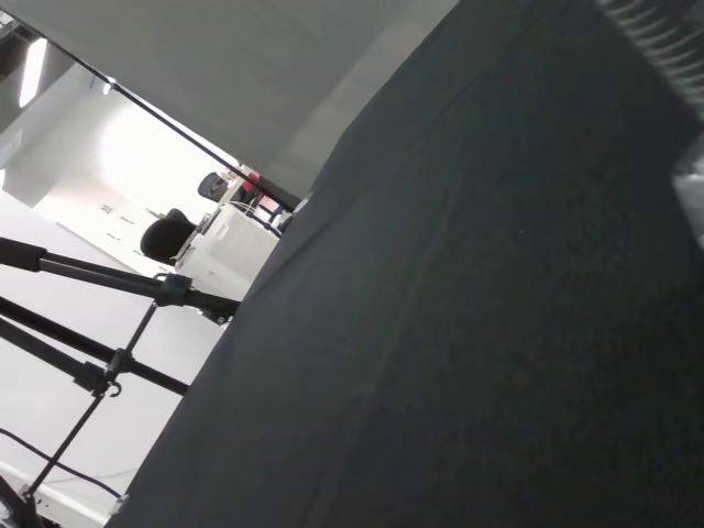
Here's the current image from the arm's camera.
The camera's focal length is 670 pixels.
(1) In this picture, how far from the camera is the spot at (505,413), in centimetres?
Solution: ~18.4 cm
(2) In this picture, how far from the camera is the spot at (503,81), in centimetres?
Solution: ~39.3 cm
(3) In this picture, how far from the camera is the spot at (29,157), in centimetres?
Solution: ~669.5 cm
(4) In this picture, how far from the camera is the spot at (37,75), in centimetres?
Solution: ~674.8 cm
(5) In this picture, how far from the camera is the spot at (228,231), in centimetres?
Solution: ~291.7 cm
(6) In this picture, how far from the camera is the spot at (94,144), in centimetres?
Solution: ~693.0 cm
